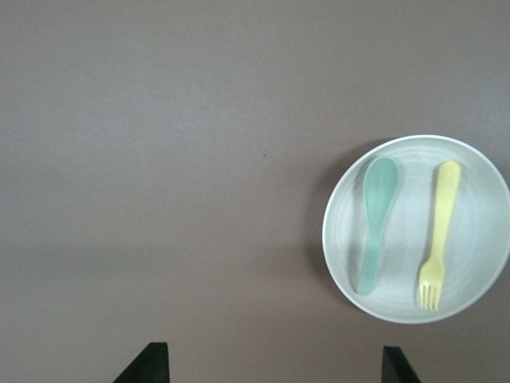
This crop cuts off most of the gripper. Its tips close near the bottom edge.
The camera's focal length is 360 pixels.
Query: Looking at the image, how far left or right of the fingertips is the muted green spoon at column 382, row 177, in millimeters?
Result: Close to 95 mm to the right.
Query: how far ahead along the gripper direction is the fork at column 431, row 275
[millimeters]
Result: Roughly 238 mm ahead of the tips.
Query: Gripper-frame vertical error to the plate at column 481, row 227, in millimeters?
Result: It's 44 mm up in the gripper's frame.
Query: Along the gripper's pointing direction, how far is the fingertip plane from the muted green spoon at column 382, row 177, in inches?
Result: 8.5 in from the fingertips.
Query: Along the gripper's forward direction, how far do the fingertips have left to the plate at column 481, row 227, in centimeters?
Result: 23.7 cm along the approach axis.
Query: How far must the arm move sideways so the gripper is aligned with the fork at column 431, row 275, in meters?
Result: 0.158 m to the right or so.
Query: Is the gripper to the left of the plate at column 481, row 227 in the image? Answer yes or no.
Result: yes
